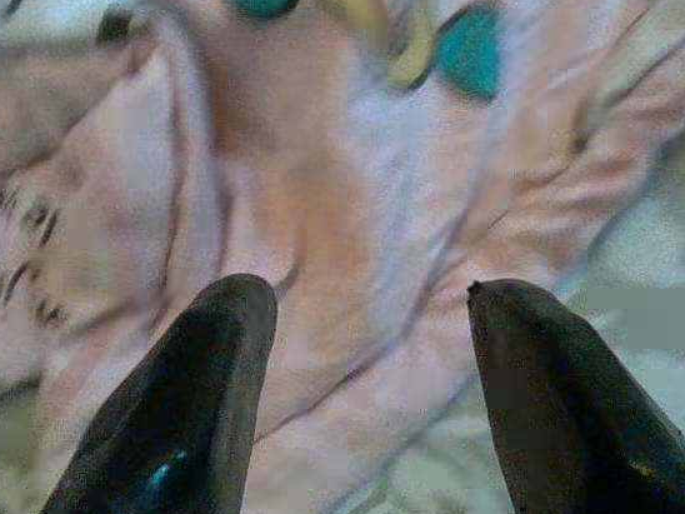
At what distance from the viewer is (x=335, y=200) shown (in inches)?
8.76

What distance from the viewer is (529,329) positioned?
0.078m

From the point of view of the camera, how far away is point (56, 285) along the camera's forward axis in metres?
0.220

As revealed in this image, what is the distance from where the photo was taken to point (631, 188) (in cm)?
25.1

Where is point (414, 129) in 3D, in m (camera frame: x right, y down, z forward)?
(0.032, -0.058, 0.226)

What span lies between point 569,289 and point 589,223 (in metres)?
0.035

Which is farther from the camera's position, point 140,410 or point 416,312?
point 416,312

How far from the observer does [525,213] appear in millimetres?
230

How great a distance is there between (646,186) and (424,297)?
13.4 cm

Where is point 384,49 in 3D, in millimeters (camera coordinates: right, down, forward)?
(17, -86, 206)

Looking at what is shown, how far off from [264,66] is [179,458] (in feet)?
0.644

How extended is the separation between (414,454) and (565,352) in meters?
0.188

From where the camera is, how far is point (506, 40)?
0.734ft

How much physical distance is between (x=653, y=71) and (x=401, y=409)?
211 mm

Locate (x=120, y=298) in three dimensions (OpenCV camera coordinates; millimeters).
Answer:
(-101, 19, 225)

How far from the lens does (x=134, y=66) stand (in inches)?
8.88

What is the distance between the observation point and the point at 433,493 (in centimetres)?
24.1

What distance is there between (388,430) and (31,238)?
18.2cm

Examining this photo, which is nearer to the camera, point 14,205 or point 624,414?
point 624,414

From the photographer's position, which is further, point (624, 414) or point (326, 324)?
point (326, 324)

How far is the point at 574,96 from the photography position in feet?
0.786
